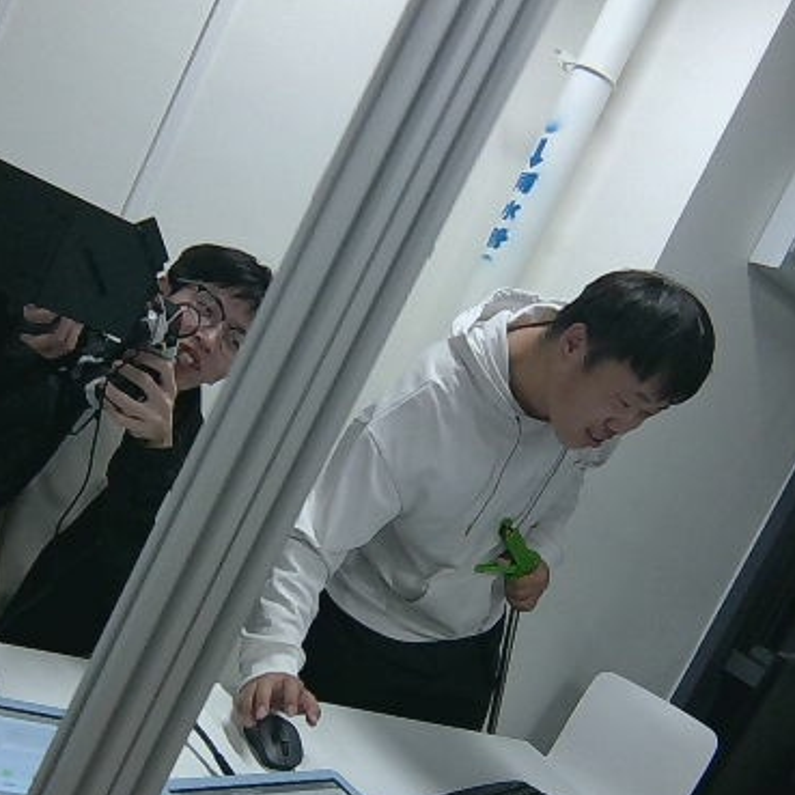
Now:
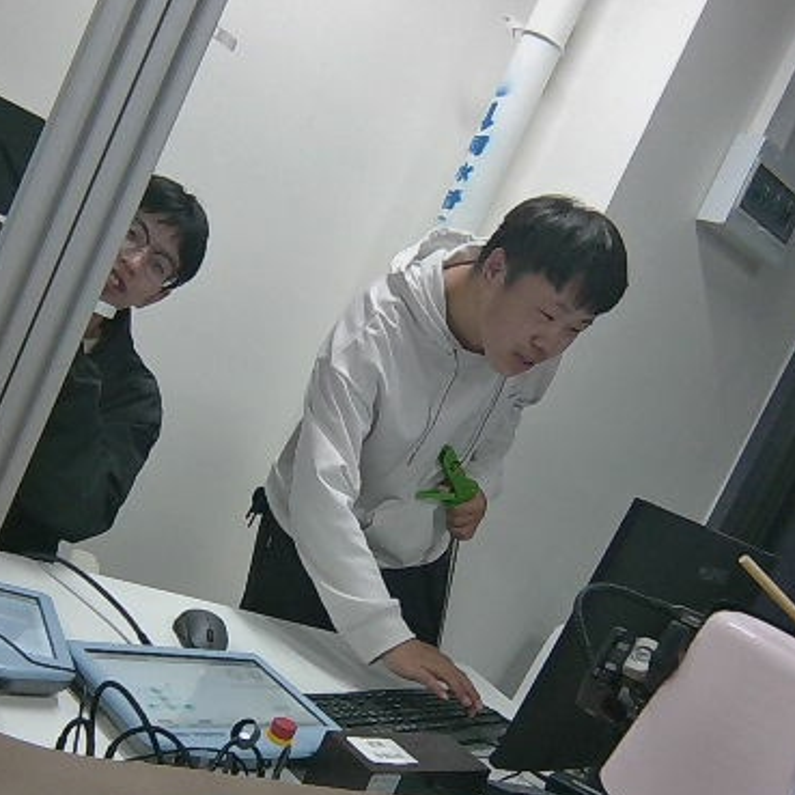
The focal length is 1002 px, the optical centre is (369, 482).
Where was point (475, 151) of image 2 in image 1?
[522, 189]
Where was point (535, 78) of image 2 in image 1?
[586, 114]
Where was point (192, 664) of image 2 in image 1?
[277, 794]
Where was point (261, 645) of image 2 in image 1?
[334, 751]
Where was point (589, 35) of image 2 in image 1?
[642, 68]
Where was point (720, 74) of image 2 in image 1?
[780, 113]
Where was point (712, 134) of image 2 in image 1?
[768, 174]
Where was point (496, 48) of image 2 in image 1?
[545, 81]
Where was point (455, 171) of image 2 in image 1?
[501, 208]
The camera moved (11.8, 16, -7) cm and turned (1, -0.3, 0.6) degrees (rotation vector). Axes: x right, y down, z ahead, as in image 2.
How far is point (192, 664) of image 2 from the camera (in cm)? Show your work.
Match in image 1: (277, 794)
Lens distortion: small
Corrected for the turn = (277, 794) rotated by (-1, 0.3, -0.6) degrees = (285, 814)
Parallax in y = 814 - 664 = 150 px
Pixels from centre = 814 - 482 = 332 px
Depth = (focal length * move down - pixels from centre * move ahead) / parallax = (1002 * 16 - 332 * (-7)) / 150 = (16032 - (-2324)) / 150 = 18356 / 150 = 122.4 cm
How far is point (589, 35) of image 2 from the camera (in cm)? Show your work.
Match in image 1: (642, 68)
Lens distortion: small
Corrected for the turn = (642, 68) rotated by (-1, 0.3, -0.6) degrees = (641, 85)
Parallax in x = 641 - 589 = 52 px
Pixels from centre = 641 - 369 = 272 px
Depth = (focal length * move right - pixels from centre * move ahead) / parallax = (1002 * 11.8 - 272 * (-7)) / 52 = (11823.6 - (-1904)) / 52 = 13727.6 / 52 = 264.0 cm
